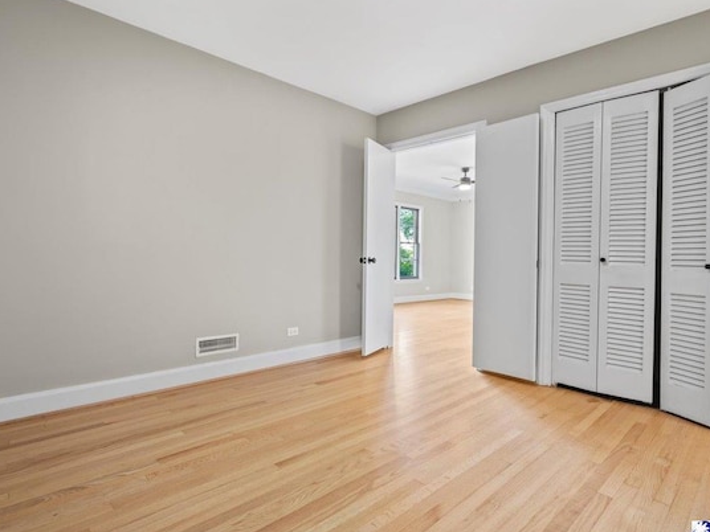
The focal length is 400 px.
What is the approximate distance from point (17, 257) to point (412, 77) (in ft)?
11.1

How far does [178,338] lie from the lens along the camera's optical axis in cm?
325

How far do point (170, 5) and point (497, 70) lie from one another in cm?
266

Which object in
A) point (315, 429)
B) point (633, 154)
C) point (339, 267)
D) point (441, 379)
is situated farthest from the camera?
point (339, 267)

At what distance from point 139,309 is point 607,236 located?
140 inches

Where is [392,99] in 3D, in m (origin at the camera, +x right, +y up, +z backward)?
(0.40, 1.77, -4.28)

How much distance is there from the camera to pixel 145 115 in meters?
3.05

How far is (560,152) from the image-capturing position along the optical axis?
3.22m

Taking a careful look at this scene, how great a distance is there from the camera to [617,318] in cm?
293

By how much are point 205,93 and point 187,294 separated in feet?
5.57

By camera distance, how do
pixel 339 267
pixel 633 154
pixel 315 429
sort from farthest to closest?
pixel 339 267, pixel 633 154, pixel 315 429

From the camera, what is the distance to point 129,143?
2.98 metres

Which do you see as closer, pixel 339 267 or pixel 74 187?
pixel 74 187

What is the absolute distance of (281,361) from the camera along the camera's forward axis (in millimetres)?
3900

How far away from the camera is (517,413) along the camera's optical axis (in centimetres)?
268

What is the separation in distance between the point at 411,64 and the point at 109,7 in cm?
229

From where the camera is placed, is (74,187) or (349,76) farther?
(349,76)

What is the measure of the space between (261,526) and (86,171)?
2.57m

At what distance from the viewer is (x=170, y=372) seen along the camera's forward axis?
3.19 metres

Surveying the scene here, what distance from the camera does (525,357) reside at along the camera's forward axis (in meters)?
3.36

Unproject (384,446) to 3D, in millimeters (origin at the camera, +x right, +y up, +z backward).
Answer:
(164, -992, -2186)

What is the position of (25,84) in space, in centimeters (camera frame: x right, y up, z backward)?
(-210, 116, -256)

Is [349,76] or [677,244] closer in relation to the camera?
[677,244]
